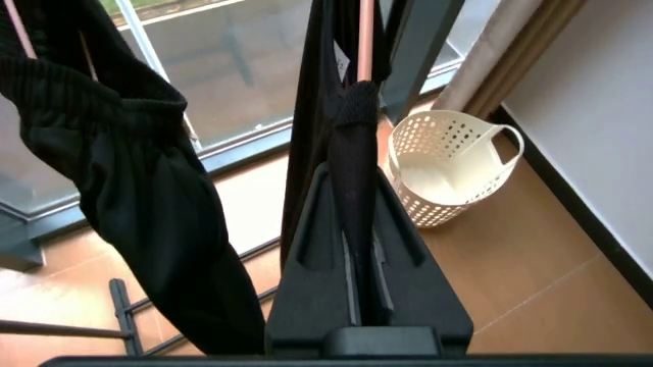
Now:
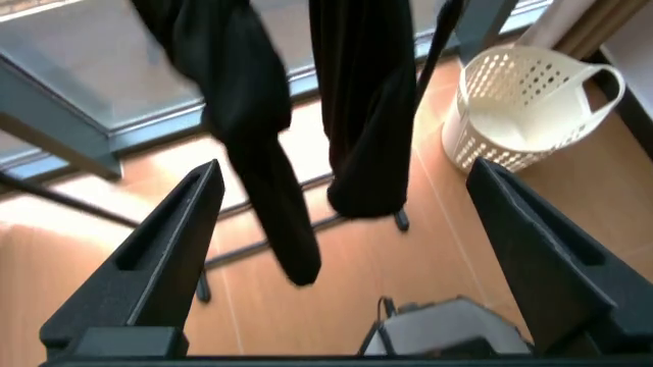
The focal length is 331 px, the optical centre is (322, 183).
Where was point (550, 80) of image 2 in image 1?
[466, 136]
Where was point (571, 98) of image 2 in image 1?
[485, 151]
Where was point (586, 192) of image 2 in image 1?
[512, 231]
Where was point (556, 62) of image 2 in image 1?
[468, 122]
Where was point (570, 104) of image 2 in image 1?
[485, 156]
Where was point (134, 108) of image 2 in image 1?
[58, 188]
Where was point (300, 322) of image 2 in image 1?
out of view
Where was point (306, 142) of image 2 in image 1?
[250, 208]
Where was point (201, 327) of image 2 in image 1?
out of view
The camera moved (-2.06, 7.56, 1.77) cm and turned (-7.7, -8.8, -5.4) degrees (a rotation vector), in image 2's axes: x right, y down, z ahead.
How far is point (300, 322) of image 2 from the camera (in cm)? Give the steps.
In image 1: out of view, so can't triangulate
Depth ≈ 113.3 cm
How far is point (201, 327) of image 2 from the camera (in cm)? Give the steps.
In image 1: out of view, so can't triangulate
Depth ≈ 116.0 cm
